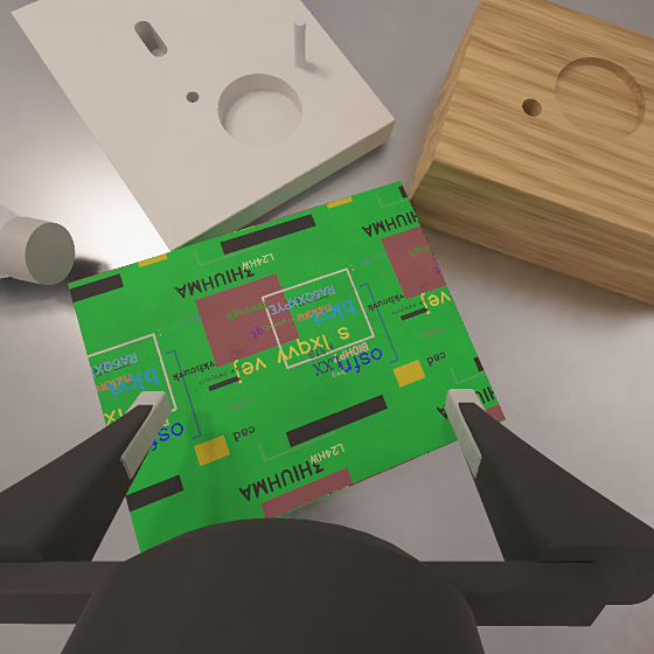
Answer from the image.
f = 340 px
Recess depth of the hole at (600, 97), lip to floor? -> around 0.4 cm
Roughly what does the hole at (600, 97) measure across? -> around 4.7 cm
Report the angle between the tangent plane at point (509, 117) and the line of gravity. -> around 90 degrees
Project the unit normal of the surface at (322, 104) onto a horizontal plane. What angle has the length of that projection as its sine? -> around 0 degrees
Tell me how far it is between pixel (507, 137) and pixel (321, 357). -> around 13.5 cm
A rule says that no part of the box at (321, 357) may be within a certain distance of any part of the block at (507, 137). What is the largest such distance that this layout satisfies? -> around 0.4 cm
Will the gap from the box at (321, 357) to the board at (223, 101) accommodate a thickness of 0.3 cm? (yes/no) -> yes
